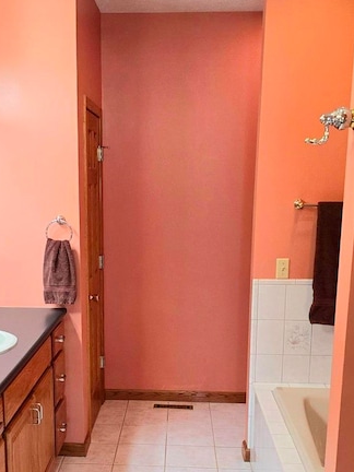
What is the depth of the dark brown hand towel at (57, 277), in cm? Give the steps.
Edges: (59, 239), (59, 308)
True size ≈ 34.8 cm
Size in pixels = 308 − 239 = 69 px
Focal length ≈ 610 px
Depth = focal length × true size ÷ size in pixels = 610 × 34.8 ÷ 69 = 307.7 cm
